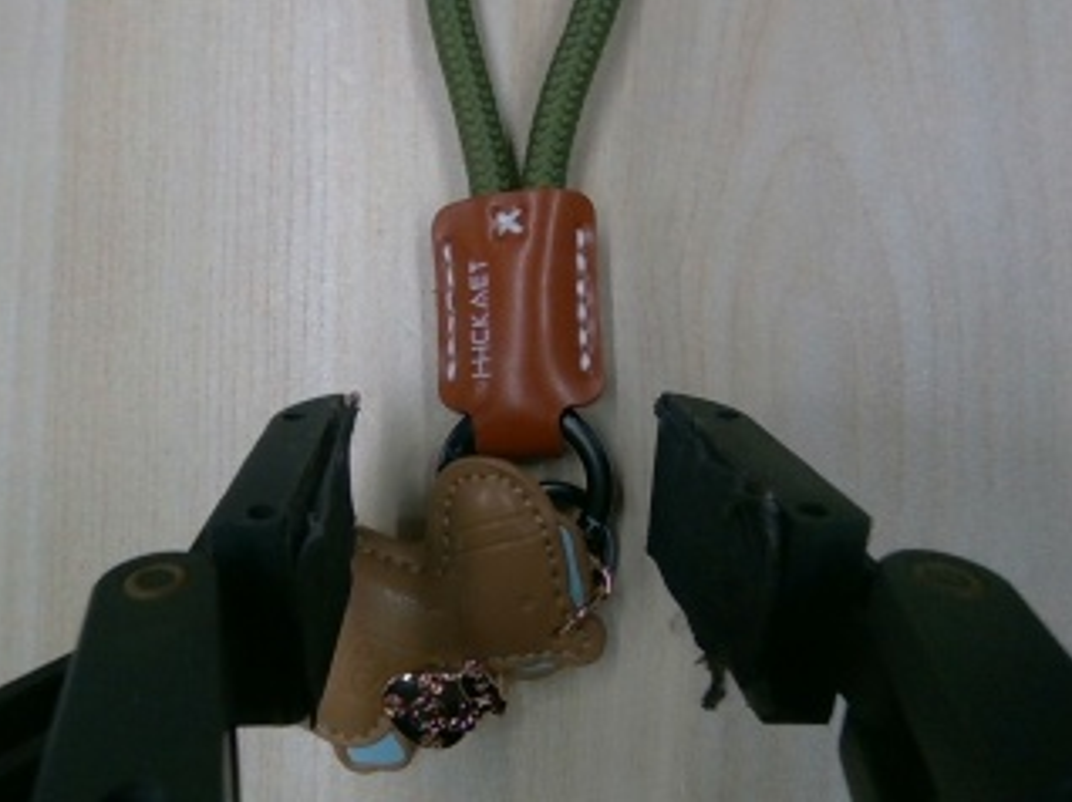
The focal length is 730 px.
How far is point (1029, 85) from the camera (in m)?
0.114
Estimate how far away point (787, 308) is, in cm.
11.6
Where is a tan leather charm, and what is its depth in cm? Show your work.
Pixel: (517, 247)
Opposite edges: (513, 194), (524, 456)
Apparent size = √((524 − 513)² + (456 − 194)²) = 262 px
True size ≈ 3.9 cm
Depth = focal length × true size ÷ apparent size = 730 × 3.9 ÷ 262 = 10.9 cm
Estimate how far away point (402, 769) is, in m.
0.118
